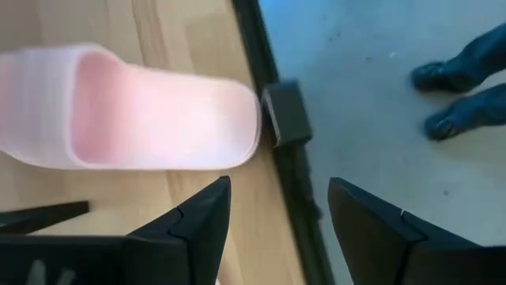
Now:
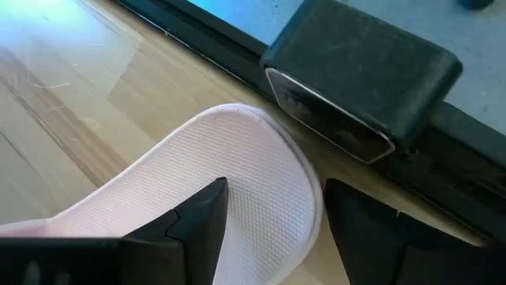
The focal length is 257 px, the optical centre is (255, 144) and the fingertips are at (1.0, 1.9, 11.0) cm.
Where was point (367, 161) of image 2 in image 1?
[272, 146]
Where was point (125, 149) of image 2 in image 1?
[173, 55]
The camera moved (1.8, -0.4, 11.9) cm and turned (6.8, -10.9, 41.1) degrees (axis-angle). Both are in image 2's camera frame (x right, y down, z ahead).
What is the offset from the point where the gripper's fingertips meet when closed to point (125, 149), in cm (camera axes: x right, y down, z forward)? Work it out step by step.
Match in image 1: (173, 55)
Lens distortion: small
Without the rotation = (173, 55) rotated by (-6.8, 10.9, -41.1) degrees = (197, 143)
Shift in x = 197 - 125 = 72 px
Pixels from centre = 197 - 255 = -58 px
Depth = (focal length × move right - pixels from centre × move ahead) / shift = (257 × 1.8 - (-58) × 11.9) / 72 = (462.6 - (-690.2)) / 72 = 1152.8 / 72 = 16.0 cm
Right of the camera = (x - centre x) × depth / focal length = (125 - 255) × 16.0 / 257 = -8.1 cm
Down from the camera = (y - centre y) × depth / focal length = (149 - 144) × 16.0 / 257 = 0.3 cm
From the fingertips = (right, down, depth) - fingertips = (-8.1, 0.3, 16.0) - (1.0, 1.9, 11.0) = (-9.1, -1.6, 5.0) cm
Between the fingers? no
